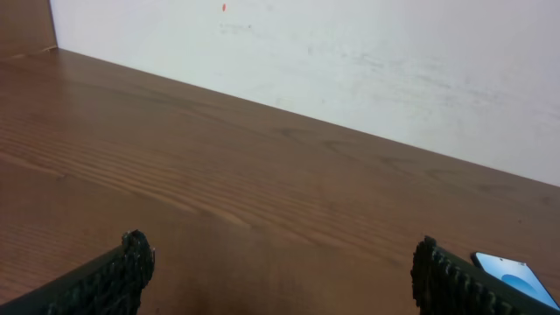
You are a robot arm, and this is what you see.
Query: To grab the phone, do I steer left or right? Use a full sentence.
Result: Relative to the gripper, the phone is on the right.
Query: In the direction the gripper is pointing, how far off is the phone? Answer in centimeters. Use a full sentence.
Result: Depth-wise, along the approach, the phone lies in front of the fingers by 18.2 cm.
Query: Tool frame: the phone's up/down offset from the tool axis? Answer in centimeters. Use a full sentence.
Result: According to the wrist camera, the phone sits relative to the claw's center line at 20.9 cm down.
